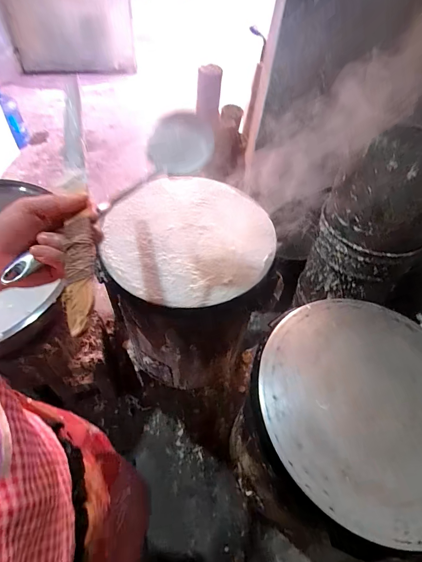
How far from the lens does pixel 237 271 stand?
2.230 feet

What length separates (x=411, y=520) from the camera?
1.450 feet

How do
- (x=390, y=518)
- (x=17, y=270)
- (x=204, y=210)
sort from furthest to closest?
(x=204, y=210)
(x=390, y=518)
(x=17, y=270)

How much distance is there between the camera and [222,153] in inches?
28.94

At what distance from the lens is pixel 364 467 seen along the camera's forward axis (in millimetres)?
481

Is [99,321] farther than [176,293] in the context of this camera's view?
Yes

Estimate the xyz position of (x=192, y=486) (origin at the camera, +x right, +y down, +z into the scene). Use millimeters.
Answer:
(-71, 767, 1214)

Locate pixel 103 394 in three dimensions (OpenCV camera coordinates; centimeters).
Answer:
(-45.7, 48.3, 137.5)

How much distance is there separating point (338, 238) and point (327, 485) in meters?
0.651

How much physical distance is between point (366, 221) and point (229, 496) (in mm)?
1048

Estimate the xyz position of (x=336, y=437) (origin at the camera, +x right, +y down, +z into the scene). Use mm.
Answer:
(191, 240, 500)

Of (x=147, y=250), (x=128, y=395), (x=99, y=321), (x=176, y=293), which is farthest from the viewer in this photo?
(x=128, y=395)

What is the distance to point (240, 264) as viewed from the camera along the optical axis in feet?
2.272

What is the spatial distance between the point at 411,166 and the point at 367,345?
0.445 m

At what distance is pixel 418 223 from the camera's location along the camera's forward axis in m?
0.832

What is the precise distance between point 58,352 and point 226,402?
1.796ft

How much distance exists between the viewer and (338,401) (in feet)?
1.736

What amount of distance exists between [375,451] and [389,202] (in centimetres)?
58.8

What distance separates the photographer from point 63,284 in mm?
731

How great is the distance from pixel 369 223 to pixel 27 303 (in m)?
0.859

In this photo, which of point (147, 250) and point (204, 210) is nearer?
point (147, 250)

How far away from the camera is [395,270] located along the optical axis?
0.954m

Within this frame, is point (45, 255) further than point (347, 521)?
No
